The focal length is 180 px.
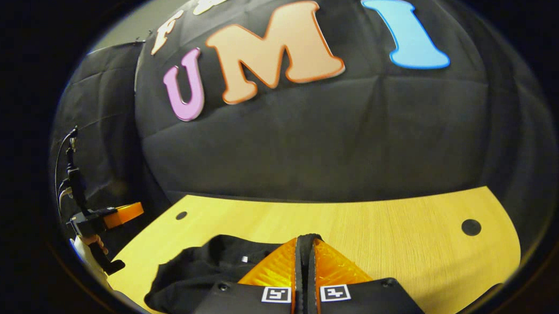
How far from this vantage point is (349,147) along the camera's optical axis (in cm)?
41.5

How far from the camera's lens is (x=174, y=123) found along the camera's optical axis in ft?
2.074

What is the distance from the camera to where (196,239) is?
1.294 feet

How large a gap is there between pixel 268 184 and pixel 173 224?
38.6cm

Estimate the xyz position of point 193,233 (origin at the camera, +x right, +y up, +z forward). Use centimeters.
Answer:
(-26.0, -24.3, 42.5)

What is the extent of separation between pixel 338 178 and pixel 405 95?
1.007ft

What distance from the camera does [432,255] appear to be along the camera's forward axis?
0.157 m

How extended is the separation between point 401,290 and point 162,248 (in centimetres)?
58.6

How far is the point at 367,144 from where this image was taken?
391 millimetres

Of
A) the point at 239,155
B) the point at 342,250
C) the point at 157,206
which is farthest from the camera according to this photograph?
the point at 157,206

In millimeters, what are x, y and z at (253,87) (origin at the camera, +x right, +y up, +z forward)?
(-75, 219, 447)

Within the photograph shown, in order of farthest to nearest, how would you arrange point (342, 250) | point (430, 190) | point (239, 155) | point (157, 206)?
point (157, 206), point (239, 155), point (430, 190), point (342, 250)

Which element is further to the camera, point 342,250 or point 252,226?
point 252,226

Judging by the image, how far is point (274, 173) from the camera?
0.533m

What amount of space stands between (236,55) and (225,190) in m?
0.540

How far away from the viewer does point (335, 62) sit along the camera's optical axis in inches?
13.62

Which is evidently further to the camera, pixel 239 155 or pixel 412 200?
pixel 239 155

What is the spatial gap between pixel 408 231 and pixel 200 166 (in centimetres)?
71.3

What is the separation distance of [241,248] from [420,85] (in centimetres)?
58.0

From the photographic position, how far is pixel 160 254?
0.342m

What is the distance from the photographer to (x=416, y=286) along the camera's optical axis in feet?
0.391

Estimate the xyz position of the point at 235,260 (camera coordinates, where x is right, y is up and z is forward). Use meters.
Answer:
(-0.094, -0.228, 0.283)

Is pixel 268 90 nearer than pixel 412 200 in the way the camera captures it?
No
